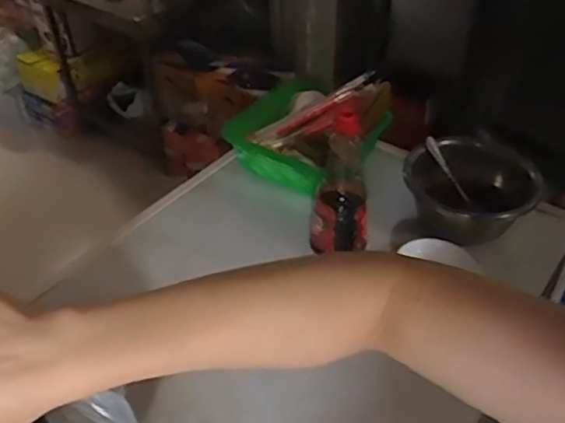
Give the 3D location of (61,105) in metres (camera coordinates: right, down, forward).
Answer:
(-0.925, -0.445, 2.514)

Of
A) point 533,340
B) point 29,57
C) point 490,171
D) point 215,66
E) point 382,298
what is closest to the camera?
point 533,340

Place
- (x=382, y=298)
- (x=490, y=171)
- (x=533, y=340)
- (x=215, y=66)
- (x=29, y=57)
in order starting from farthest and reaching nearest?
1. (x=29, y=57)
2. (x=215, y=66)
3. (x=490, y=171)
4. (x=382, y=298)
5. (x=533, y=340)

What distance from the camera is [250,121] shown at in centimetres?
105.4

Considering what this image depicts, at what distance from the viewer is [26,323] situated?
0.34 meters

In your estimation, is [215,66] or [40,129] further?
[40,129]

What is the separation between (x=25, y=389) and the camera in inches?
12.91

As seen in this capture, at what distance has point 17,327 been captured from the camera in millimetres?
334

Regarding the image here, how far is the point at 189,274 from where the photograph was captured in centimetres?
78.0

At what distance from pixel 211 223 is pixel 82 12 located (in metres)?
1.68

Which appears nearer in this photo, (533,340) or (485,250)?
(533,340)

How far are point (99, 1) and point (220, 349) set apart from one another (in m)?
2.04

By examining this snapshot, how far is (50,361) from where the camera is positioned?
0.33 m

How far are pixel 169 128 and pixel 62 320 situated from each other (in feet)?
6.57

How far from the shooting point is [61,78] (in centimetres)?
243.2

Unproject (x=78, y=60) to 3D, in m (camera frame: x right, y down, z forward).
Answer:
(-0.820, -0.607, 2.407)

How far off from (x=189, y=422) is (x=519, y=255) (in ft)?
1.72

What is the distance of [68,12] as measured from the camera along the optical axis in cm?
224.6

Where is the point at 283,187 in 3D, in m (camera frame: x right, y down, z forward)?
(0.002, -0.037, 0.897)

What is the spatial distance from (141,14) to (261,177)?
4.802 ft

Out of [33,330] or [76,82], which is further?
[76,82]

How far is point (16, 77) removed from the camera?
99.00 inches

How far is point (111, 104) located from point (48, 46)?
0.43 m
